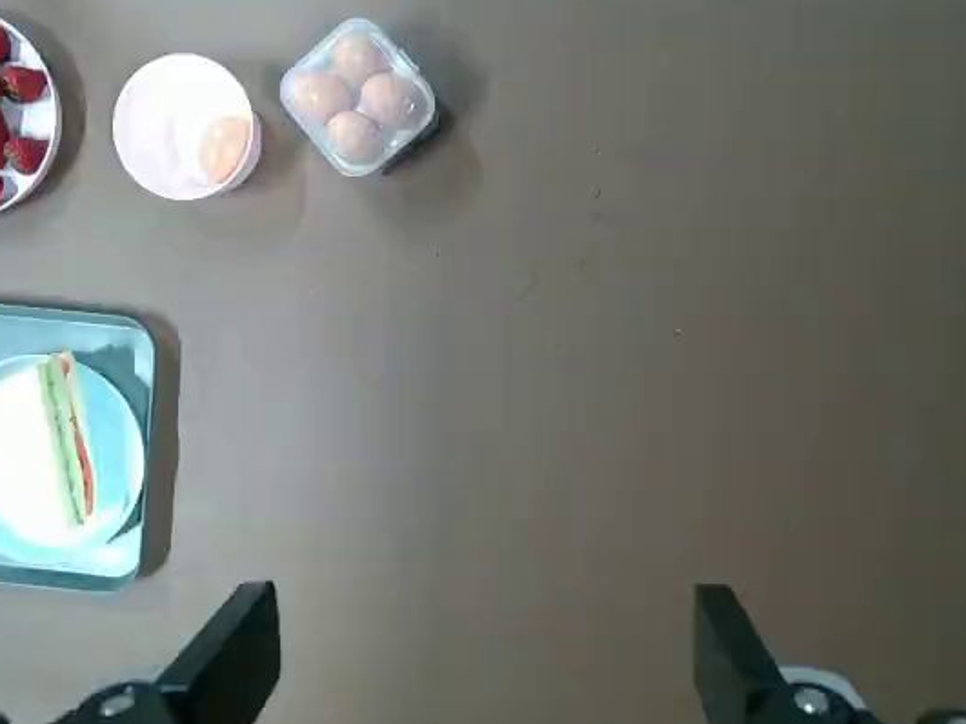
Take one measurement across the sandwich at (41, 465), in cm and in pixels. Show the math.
Physical span ≈ 13.5 cm
Endpoints: (0, 381), (72, 528)
Span in pixels = √((72 - 0)² + (528 - 381)²) = 164 px
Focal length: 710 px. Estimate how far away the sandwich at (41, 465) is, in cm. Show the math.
Depth = focal length · physical span / span in pixels = 710 · 13.5 / 164 = 58.4 cm
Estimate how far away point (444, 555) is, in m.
0.627
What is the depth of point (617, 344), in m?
0.611
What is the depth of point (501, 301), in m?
0.613
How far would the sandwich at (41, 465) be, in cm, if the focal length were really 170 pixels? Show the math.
Depth = focal length · physical span / span in pixels = 170 · 13.5 / 164 = 14.0 cm
